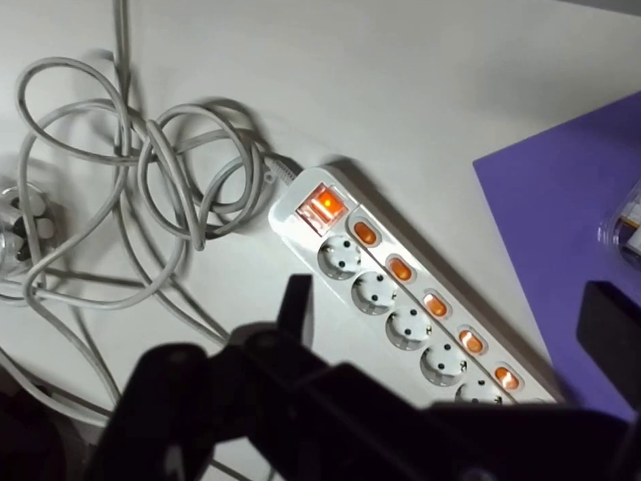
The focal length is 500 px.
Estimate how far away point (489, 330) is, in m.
0.415
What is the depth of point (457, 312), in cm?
41.3
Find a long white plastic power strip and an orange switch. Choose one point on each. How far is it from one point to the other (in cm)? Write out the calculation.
Long white plastic power strip: pixel (445, 346), depth ≈ 43.6 cm
Orange switch: pixel (400, 269), depth ≈ 41.5 cm
Offset across the image ≈ 8.0 cm
Depth offset = 43.6 - 41.5 = 2.1 cm
Distance = √(offset across the image² + depth offset²) = √(8.0² + 2.1²) = 8.3 cm
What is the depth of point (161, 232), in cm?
50.9
